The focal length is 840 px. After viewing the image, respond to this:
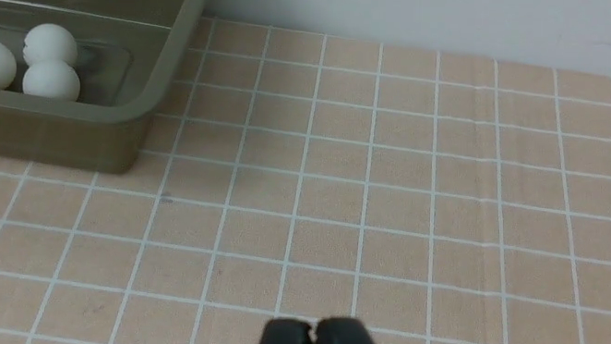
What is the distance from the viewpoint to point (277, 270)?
1.790 ft

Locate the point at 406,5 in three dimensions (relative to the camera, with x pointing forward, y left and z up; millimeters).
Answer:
(677, -81, 135)

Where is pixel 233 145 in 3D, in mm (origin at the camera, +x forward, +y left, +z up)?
(616, 53, 19)

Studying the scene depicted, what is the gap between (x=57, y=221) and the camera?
56.0 cm

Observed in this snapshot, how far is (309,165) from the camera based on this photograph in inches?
23.89

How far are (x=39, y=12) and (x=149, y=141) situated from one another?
17.9 centimetres

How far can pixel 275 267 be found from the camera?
1.794ft

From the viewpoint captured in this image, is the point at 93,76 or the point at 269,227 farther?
the point at 93,76

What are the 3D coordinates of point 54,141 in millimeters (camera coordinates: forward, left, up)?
(553, 167, 21)

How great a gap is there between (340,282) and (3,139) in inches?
9.77

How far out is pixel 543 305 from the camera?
542mm

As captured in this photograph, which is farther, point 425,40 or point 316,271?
point 425,40

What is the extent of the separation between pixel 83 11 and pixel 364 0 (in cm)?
23.6

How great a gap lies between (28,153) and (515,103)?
371 mm

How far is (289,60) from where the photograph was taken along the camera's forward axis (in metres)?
0.68

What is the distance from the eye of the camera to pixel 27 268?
0.53m

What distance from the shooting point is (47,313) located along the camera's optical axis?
513mm

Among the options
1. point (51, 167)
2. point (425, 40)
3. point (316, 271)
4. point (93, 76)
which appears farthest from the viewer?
point (425, 40)

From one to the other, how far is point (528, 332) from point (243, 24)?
344mm

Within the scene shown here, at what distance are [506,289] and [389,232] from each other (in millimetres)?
85

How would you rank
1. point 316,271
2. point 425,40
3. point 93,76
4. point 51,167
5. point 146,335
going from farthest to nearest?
point 425,40 > point 93,76 > point 51,167 > point 316,271 > point 146,335

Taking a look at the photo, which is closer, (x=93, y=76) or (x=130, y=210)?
(x=130, y=210)

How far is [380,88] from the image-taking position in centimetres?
66.6
